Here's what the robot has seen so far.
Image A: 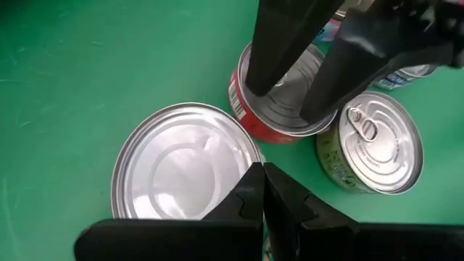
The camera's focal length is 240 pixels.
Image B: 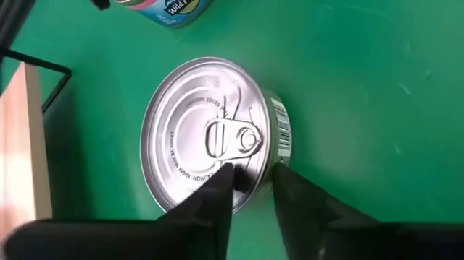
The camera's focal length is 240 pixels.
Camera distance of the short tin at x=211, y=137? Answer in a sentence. Measured from the camera, the short tin at x=211, y=137 is 114 mm away.
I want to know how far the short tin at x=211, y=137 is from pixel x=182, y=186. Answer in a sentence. Measured in 3D, the distance from the short tin at x=211, y=137 to pixel x=182, y=186 is 30 mm.
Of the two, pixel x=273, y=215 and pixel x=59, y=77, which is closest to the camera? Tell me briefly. Depth-wise, of pixel x=273, y=215 and pixel x=59, y=77, the nearer is pixel x=273, y=215.
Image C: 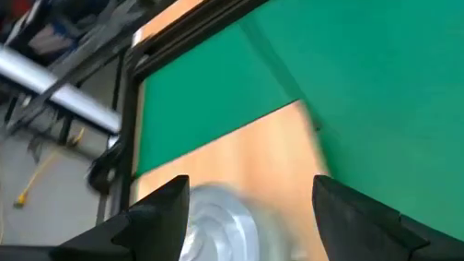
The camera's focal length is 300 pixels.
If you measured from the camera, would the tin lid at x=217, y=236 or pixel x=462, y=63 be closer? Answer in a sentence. Comparing the tin lid at x=217, y=236 and pixel x=462, y=63, the smaller distance from the camera belongs to the tin lid at x=217, y=236.
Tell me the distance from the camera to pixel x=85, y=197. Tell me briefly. The camera is separated from pixel x=85, y=197 by 1953 mm.
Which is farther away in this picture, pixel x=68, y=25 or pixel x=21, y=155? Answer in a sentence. Between pixel x=68, y=25 and pixel x=21, y=155, the object deeper in the scene is pixel x=21, y=155.
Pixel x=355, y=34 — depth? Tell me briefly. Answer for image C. The camera sees pixel x=355, y=34 at a depth of 308 mm.
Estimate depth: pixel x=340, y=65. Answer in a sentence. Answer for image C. Seen from the camera, pixel x=340, y=65 lies at a depth of 302 mm.
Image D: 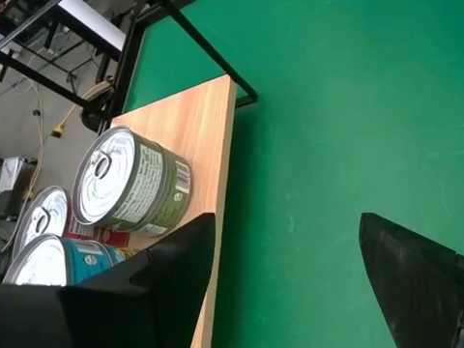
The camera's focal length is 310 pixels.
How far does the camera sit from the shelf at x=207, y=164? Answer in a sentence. From where the picture was taken, the shelf at x=207, y=164 is about 285 mm away.
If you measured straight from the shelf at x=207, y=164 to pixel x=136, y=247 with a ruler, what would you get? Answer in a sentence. Taking depth into account, the shelf at x=207, y=164 and pixel x=136, y=247 are 106 mm apart.
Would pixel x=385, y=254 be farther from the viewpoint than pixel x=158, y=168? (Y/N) N.
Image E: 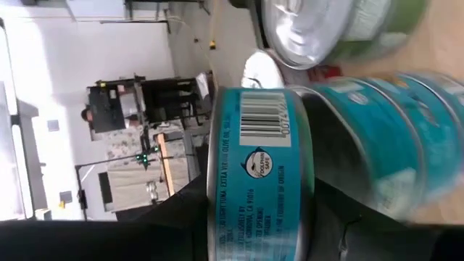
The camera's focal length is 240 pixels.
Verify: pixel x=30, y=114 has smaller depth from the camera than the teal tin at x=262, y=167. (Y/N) N.
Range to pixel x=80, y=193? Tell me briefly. The depth of pixel x=80, y=193 is 3196 mm.
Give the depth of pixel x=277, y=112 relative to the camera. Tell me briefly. Pixel x=277, y=112 sits 85 mm from the camera.
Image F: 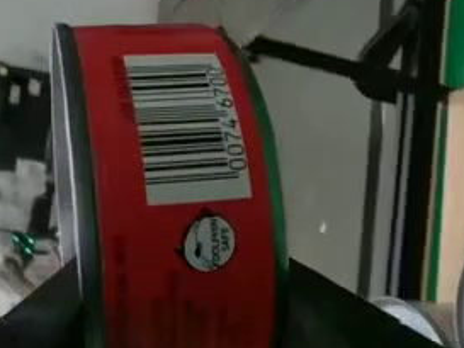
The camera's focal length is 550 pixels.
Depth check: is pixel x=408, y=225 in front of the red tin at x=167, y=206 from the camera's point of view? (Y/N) N.
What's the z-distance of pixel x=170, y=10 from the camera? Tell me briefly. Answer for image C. Pixel x=170, y=10 has a depth from the camera of 549 mm.
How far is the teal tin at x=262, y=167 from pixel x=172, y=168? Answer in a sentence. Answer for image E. The Euclidean distance from the teal tin at x=262, y=167 to pixel x=172, y=168 measures 3108 mm.
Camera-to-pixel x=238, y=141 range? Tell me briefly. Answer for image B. The camera sees pixel x=238, y=141 at a depth of 106 mm.
